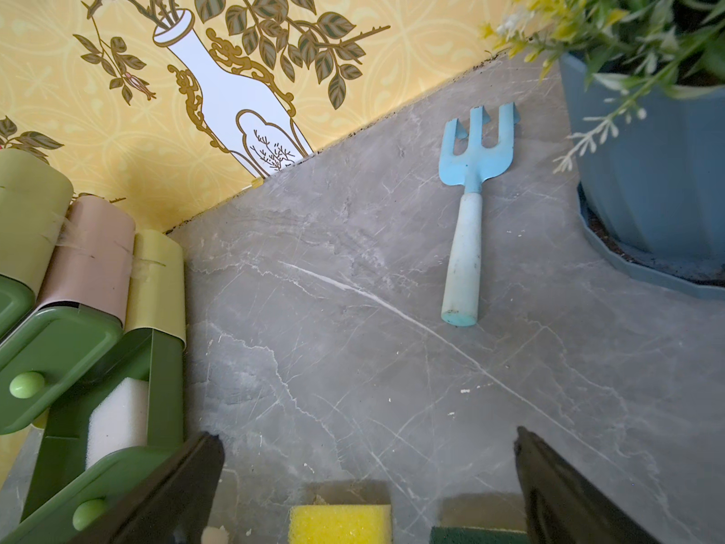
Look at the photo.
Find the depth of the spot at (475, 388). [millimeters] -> 215 mm.
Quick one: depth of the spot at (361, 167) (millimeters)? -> 396 mm.
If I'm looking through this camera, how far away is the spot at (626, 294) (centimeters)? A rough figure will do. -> 20 cm.
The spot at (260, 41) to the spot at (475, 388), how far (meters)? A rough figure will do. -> 0.44 m.
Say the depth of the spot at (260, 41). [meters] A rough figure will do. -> 0.39 m.
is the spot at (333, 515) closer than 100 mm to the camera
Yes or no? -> No.
